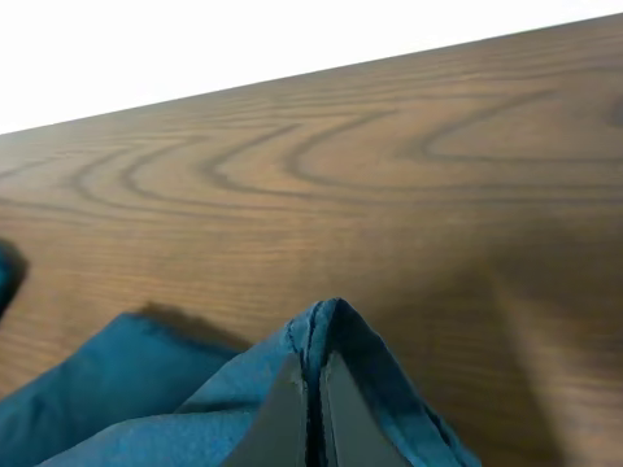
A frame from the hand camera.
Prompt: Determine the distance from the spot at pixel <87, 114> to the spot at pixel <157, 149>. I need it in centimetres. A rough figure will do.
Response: 15 centimetres.

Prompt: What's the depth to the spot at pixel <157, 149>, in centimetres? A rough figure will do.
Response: 44 centimetres.

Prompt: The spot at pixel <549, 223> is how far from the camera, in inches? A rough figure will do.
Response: 10 inches.

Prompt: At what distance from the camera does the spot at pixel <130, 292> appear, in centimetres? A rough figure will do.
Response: 37 centimetres.

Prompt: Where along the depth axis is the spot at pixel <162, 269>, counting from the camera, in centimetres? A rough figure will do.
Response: 37 centimetres.

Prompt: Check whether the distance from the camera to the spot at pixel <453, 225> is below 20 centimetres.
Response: No.

